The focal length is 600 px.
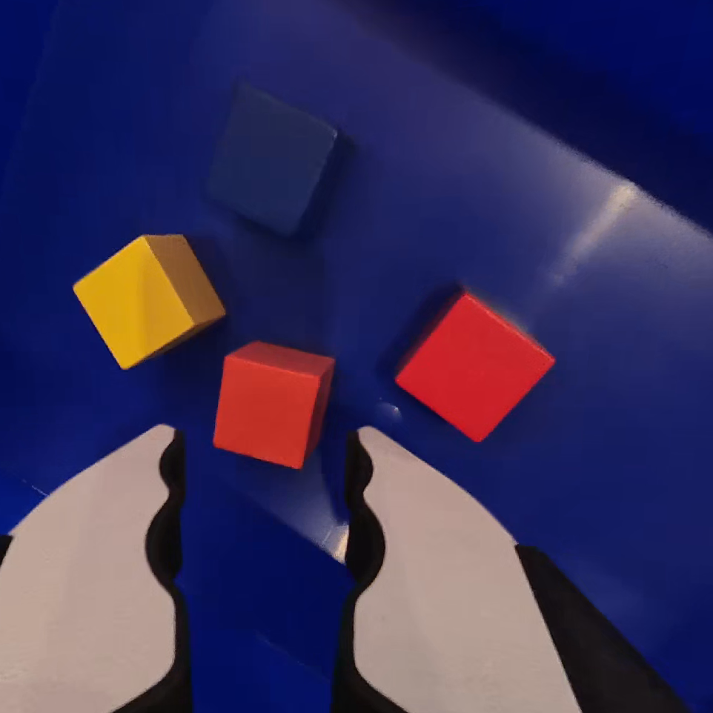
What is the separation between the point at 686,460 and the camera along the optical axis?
167 mm

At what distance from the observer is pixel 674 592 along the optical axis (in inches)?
6.78

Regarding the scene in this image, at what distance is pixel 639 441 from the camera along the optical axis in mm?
167

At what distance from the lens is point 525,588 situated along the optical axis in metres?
0.085

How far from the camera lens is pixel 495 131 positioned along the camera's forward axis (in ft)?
0.525

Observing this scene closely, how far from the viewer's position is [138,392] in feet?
0.604

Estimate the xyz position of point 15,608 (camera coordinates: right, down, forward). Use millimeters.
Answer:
(-45, 34, 69)

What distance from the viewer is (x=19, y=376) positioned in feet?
0.617

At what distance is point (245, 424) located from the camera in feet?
0.497

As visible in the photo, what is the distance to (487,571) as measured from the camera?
88mm
